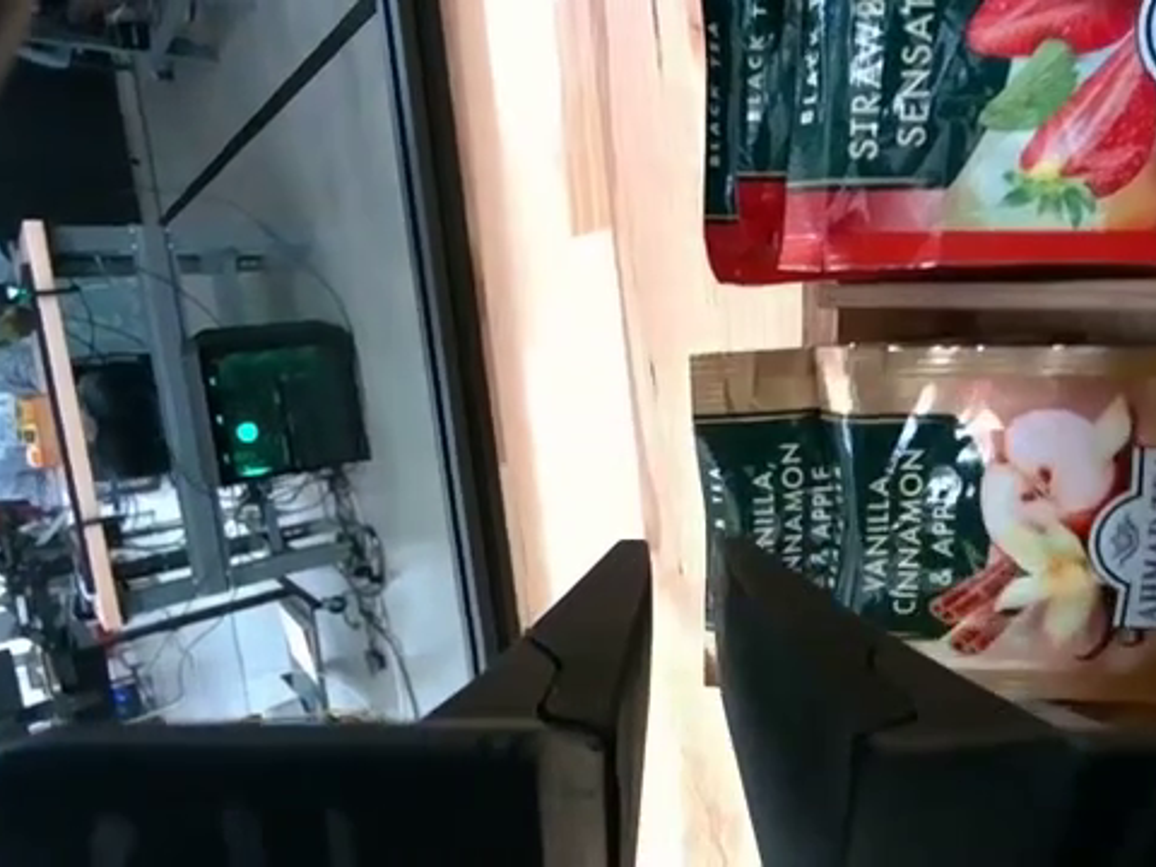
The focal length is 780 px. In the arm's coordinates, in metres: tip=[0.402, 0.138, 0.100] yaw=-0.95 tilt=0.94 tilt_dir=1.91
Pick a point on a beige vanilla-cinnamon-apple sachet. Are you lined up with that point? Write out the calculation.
Beige vanilla-cinnamon-apple sachet: pixel (995, 531)
Where the gripper would land if lowered straight down: (861, 535)
Error right in the image ~ 0.018 m
Error up in the image ~ 0.002 m
Image right, in the arm's axes = (cos(yaw), sin(yaw)) = (cos(-0.95), sin(-0.95)) = (0.582, -0.813)
Image up, in the arm's axes = (-sin(yaw), cos(yaw)) = (0.813, 0.582)
Move = error right * image right + error up * image up = 0.018 * (0.582, -0.813) + 0.002 * (0.813, 0.582) = (0.012, -0.013) m
Goal = tip + move = (0.402, 0.138) + (0.012, -0.013) = (0.414, 0.125) m
Distance to move = sqrt(0.012**2 + (-0.013)**2) = 0.018 m
Lined up (within 0.02 m)? 0.018 < 0.02, so yes
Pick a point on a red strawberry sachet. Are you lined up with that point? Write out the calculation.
Red strawberry sachet: pixel (1017, 121)
Where the gripper would land if lowered straight down: (861, 535)
Error right in the image ~ 0.022 m
Error up in the image ~ 0.064 m
Image right, in the arm's axes = (cos(yaw), sin(yaw)) = (cos(-0.95), sin(-0.95)) = (0.582, -0.813)
Image up, in the arm's axes = (-sin(yaw), cos(yaw)) = (0.813, 0.582)
Move = error right * image right + error up * image up = 0.022 * (0.582, -0.813) + 0.064 * (0.813, 0.582) = (0.065, 0.019) m
Goal = tip + move = (0.402, 0.138) + (0.065, 0.019) = (0.467, 0.157) m
Distance to move = sqrt(0.065**2 + 0.019**2) = 0.068 m
Lined up (within 0.02 m)? 0.068 >= 0.02, so no
